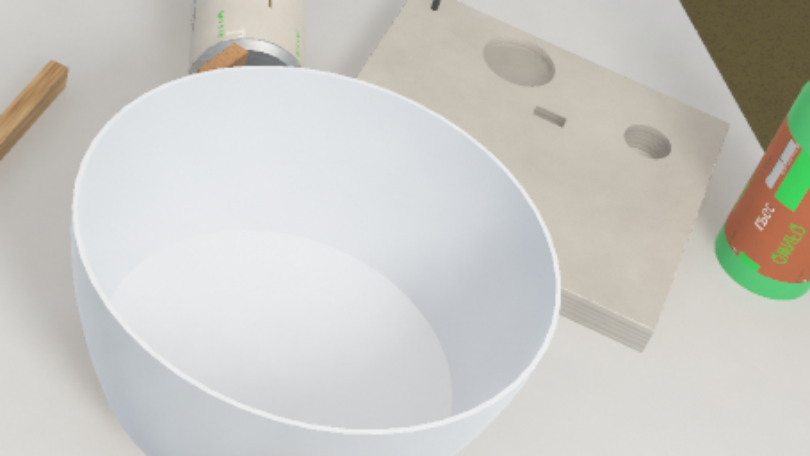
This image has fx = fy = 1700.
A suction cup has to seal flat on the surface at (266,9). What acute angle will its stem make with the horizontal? 83°
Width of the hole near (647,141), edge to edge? 30mm
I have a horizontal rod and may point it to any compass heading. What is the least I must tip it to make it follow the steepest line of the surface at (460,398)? 68°
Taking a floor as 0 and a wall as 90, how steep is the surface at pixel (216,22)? 43°
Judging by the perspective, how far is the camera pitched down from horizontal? 43°
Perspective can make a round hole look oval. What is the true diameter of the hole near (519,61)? 47mm
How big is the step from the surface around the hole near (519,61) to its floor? 8mm
